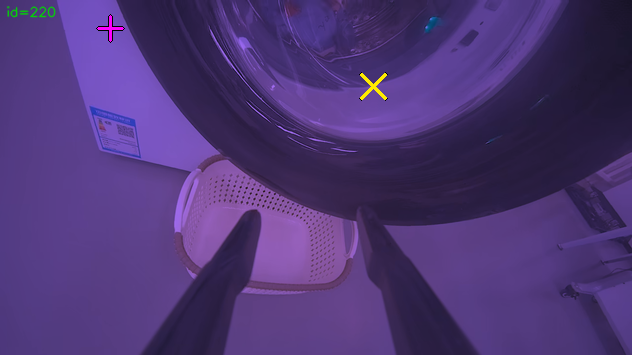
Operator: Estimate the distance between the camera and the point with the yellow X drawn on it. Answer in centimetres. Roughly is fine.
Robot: The distance from the camera to the point with the yellow X drawn on it is 37 cm.
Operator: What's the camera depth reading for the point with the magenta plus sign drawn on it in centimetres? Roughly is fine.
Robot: The picture puts the point with the magenta plus sign drawn on it at a depth of 26 cm.
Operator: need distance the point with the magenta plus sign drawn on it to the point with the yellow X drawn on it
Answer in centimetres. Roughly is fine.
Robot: Straight-line distance, the point with the magenta plus sign drawn on it to the point with the yellow X drawn on it: 35 cm.
